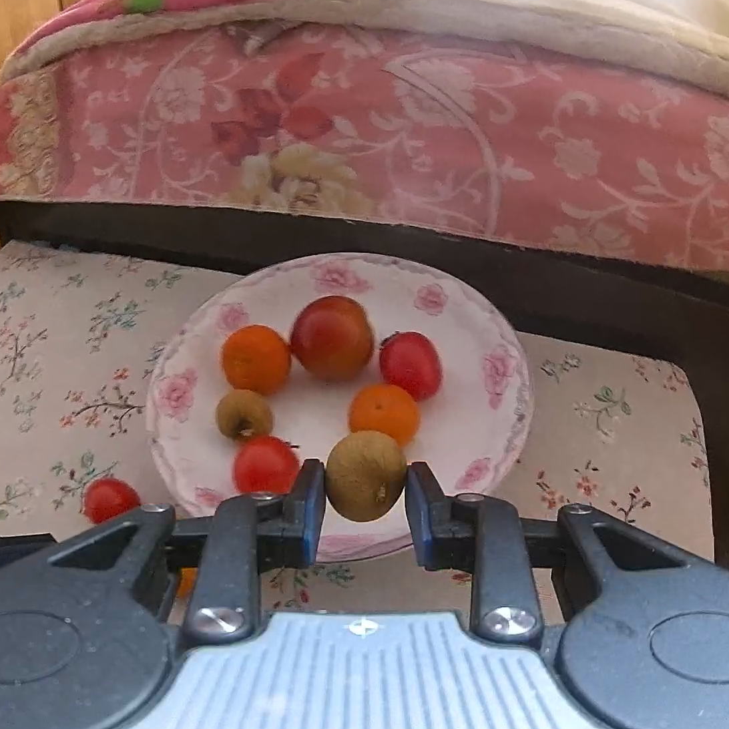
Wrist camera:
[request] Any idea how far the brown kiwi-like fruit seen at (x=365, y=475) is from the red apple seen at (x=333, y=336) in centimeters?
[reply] 11.5 cm
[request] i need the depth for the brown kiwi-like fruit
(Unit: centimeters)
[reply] 13.4 cm
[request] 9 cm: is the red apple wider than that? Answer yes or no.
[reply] no
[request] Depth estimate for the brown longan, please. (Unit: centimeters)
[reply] 22.1 cm
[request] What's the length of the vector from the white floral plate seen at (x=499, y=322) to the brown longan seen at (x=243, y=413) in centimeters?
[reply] 13.3 cm
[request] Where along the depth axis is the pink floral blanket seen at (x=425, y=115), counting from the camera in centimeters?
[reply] 23.7 cm
